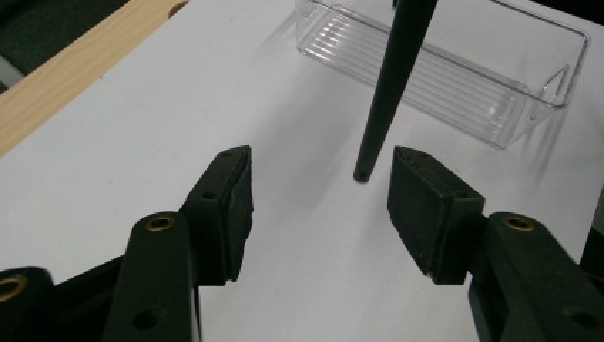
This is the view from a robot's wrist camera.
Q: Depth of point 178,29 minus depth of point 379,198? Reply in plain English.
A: Point 178,29 is 0.087 metres farther back.
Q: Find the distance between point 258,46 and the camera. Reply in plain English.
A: I'd say 0.364 metres.
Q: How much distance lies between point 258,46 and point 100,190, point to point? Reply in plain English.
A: I'd say 0.228 metres.
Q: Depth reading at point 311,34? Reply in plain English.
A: 0.368 metres from the camera.
